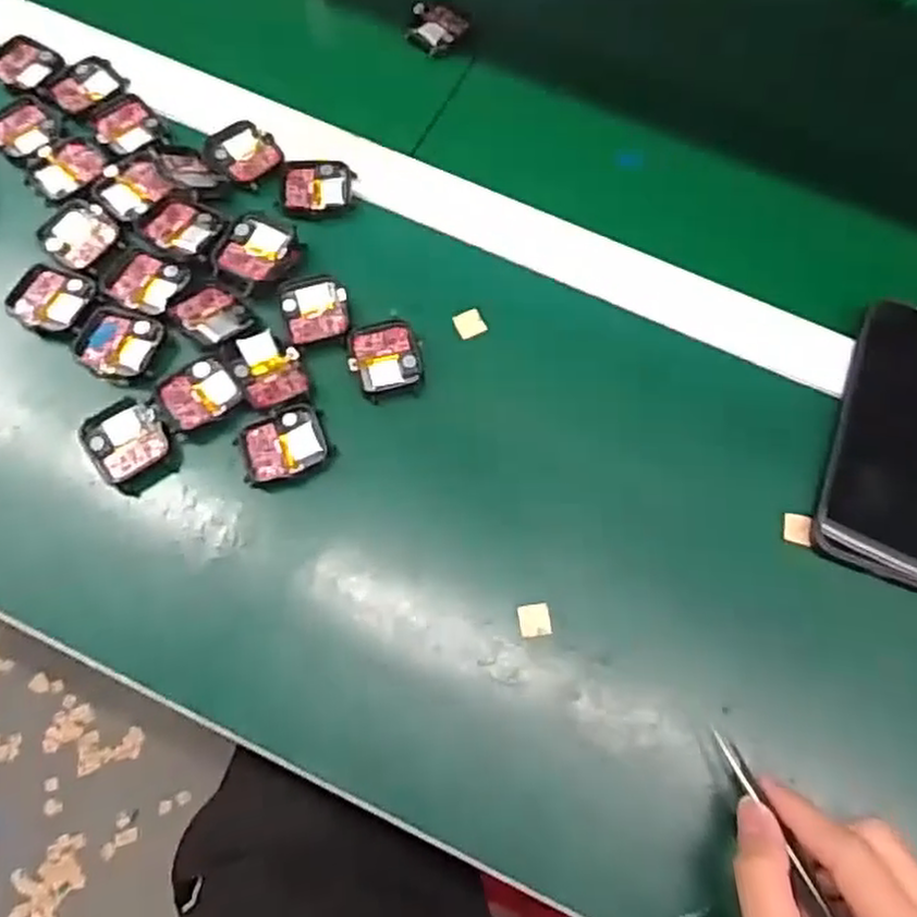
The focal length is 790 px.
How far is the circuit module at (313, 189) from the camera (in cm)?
48.5
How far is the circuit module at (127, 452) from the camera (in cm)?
42.0
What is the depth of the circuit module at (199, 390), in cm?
42.6
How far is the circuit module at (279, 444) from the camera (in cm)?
42.3
